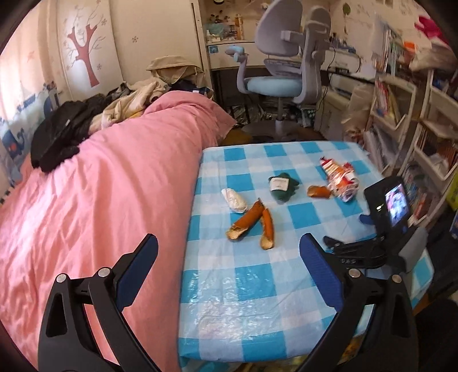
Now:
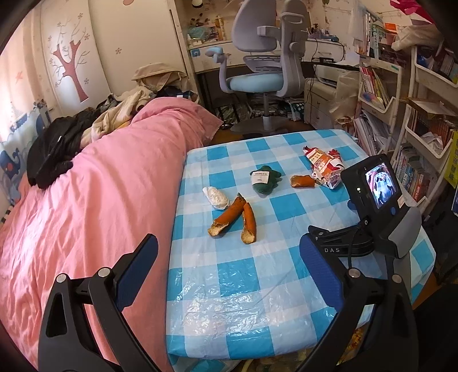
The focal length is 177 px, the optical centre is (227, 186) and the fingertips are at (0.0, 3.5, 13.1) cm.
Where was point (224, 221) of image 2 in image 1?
[243, 225]
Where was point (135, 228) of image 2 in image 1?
[150, 225]
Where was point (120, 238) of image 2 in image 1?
[133, 234]
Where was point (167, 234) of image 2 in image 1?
[183, 234]
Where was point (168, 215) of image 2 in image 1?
[184, 214]
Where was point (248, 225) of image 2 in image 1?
[267, 231]
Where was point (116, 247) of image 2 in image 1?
[128, 243]
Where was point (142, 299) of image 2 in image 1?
[155, 300]
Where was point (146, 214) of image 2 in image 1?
[162, 211]
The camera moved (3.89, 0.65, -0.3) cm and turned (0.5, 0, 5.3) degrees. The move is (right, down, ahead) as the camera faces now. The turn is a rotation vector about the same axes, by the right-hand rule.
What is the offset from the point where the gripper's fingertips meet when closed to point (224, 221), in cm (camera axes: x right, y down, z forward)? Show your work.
In image 1: (243, 225)
Lens distortion: small
Corrected for the turn = (243, 225) rotated by (-0.5, 0, -5.3) degrees = (247, 225)
Shift in x = 247 - 224 = 23 px
Pixels from centre = 247 - 227 = 20 px
Depth = (focal length · move right - pixels from centre · move ahead) / shift = (177 · 3.89 - 20 · (-0.3)) / 23 = (688.53 - (-6)) / 23 = 694.53 / 23 = 30.2 cm
Right of the camera = (x - centre x) · depth / focal length = (224 - 227) · 30.2 / 177 = -0.5 cm
Down from the camera = (y - centre y) · depth / focal length = (221 - 186) · 30.2 / 177 = 6.0 cm
From the fingertips = (right, down, depth) - fingertips = (-0.5, 6.0, 30.2) - (0.0, 3.5, 13.1) = (-0.5, 2.5, 17.1) cm
Between the fingers? no
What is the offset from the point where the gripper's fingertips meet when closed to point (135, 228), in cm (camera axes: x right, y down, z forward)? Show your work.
In image 1: (150, 225)
Lens distortion: too large to triangulate
Estimated depth ≈ 27.1 cm
Right of the camera ≈ -16.1 cm
Down from the camera ≈ 7.4 cm
From the fingertips = (right, down, depth) - fingertips = (-16.1, 7.4, 27.1) - (0.0, 3.5, 13.1) = (-16.1, 3.9, 14.0) cm
Between the fingers? no
